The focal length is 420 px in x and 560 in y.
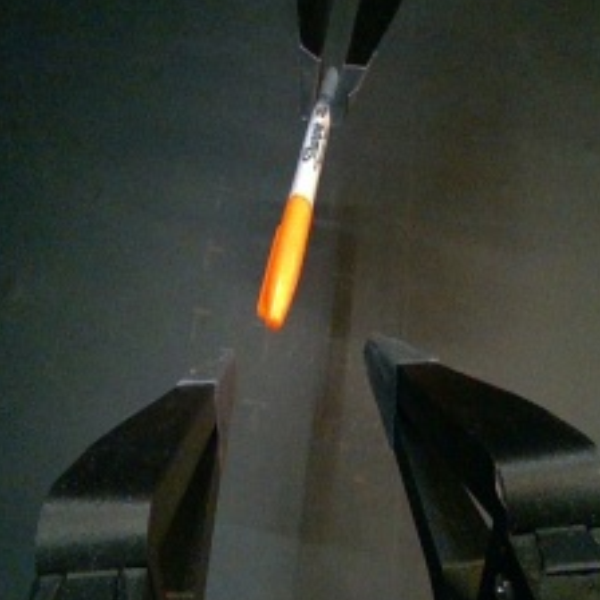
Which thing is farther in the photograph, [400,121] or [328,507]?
[400,121]

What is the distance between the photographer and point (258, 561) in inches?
8.79

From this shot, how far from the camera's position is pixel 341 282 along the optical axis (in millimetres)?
269

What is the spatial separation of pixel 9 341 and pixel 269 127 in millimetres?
201

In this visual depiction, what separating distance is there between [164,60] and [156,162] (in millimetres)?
72

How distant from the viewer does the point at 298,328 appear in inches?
10.24

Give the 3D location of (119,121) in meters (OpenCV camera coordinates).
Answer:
(-0.133, -0.099, 0.304)

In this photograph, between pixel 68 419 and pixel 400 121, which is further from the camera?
pixel 400 121

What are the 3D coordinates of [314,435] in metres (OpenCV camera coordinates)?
(0.008, 0.058, 0.242)

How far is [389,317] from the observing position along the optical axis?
263 millimetres

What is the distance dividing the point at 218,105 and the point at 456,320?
0.664ft

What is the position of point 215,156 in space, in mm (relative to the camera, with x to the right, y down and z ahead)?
(-60, -76, 296)

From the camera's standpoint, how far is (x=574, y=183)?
0.958 ft

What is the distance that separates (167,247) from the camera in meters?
0.28

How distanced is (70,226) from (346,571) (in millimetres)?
238

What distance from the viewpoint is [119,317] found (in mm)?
260

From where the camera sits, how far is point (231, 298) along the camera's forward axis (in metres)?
0.27

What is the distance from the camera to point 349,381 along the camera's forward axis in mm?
251

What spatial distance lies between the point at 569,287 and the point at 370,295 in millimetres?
127

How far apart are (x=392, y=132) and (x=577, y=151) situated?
13.2 cm
